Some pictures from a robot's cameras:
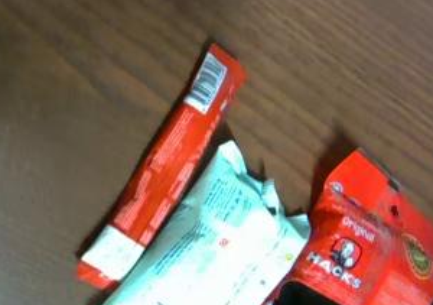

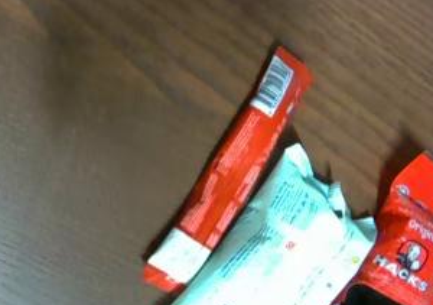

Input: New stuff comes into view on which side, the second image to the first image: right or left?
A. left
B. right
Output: B
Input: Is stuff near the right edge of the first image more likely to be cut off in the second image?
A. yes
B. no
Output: A
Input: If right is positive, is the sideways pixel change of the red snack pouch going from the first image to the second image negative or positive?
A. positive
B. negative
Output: A
